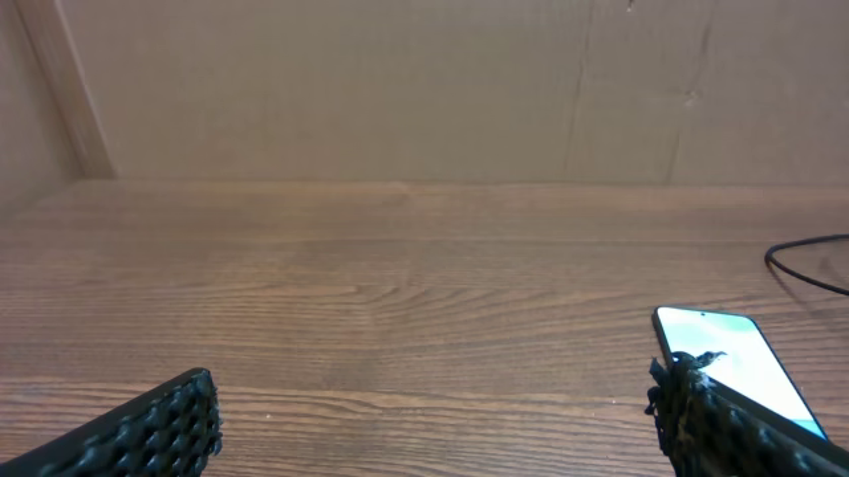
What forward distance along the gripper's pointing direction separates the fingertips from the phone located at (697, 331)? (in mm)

That'd be 200 millimetres.

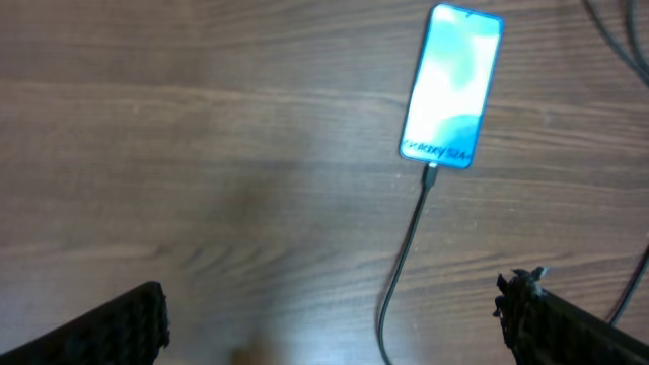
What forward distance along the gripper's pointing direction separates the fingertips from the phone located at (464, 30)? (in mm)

That'd be 293 millimetres.

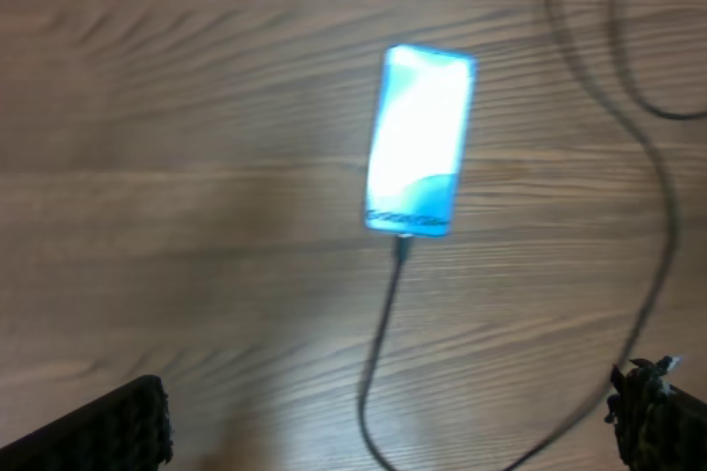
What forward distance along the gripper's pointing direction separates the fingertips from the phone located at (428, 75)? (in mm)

That'd be 325 millimetres.

